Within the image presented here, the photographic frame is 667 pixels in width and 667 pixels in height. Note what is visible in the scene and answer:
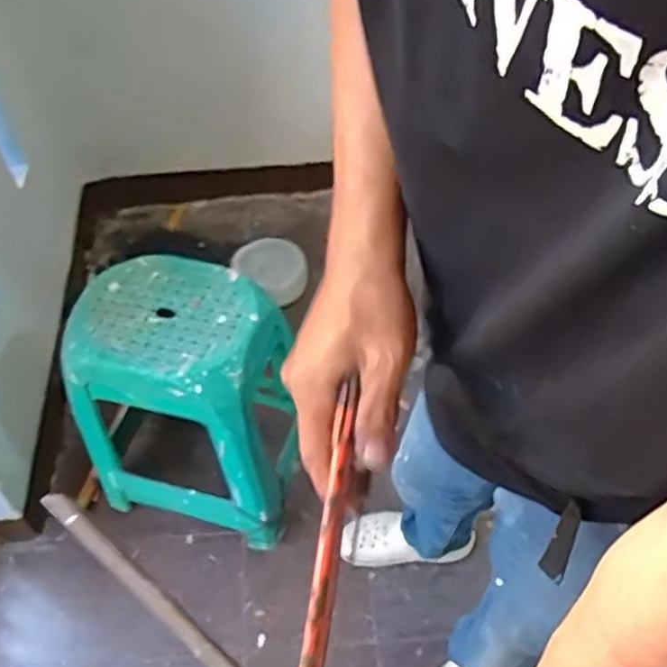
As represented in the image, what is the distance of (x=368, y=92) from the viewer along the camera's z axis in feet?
1.342

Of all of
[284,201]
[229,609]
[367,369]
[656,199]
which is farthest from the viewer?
[284,201]

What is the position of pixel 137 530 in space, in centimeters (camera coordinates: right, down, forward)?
(-39.5, 39.9, 131.8)

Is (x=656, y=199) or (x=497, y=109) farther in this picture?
(x=497, y=109)

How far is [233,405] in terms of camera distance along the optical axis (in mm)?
1057

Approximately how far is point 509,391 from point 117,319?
851 millimetres

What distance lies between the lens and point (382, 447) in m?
0.367

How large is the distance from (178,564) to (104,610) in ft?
0.521

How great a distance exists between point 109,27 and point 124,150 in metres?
0.265

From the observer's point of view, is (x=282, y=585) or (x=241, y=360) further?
(x=282, y=585)

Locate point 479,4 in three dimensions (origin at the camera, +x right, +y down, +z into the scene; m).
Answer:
(0.049, -0.106, 0.253)

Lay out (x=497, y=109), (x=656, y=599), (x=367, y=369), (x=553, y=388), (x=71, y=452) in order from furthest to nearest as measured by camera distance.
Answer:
1. (x=71, y=452)
2. (x=367, y=369)
3. (x=553, y=388)
4. (x=497, y=109)
5. (x=656, y=599)

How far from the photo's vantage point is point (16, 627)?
3.872ft

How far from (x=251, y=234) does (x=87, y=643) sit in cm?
110.9

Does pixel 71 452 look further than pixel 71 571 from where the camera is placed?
Yes

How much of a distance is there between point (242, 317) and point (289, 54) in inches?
54.33

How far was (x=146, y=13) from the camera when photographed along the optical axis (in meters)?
1.871

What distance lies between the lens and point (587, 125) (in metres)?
0.237

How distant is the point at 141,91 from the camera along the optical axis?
189.4 centimetres

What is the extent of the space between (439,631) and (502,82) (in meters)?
1.120

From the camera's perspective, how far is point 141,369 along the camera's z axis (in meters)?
1.014

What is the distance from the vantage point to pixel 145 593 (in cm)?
47.8

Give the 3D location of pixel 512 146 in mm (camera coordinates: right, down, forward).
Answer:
(67, -66, 270)
